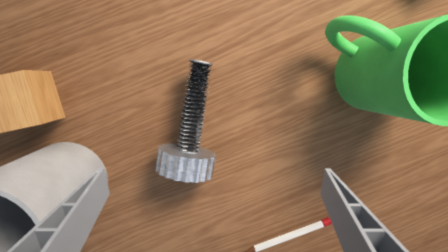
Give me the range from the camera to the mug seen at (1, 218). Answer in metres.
0.227 metres
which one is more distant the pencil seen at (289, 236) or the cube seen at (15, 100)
the pencil
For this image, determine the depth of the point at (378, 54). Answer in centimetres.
21.0 centimetres
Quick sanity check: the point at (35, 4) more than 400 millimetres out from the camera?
no
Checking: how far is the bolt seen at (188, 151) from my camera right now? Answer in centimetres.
24.4 centimetres
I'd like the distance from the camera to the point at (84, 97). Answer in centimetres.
26.4 centimetres
